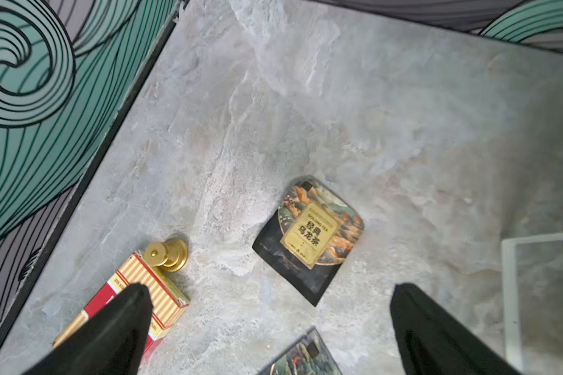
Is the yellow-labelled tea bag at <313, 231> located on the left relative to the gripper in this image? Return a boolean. False
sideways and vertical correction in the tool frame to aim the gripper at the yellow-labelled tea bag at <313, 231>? Go 4.2 cm right and 9.0 cm down.
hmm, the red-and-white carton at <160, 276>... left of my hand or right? From what I can see, left.
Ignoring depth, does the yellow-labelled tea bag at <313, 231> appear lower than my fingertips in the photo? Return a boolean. False.
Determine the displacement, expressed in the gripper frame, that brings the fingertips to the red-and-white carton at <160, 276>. Go 9.9 cm left, 10.9 cm down and 9.5 cm forward.
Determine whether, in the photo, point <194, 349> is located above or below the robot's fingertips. In the photo, point <194, 349> is below the robot's fingertips.
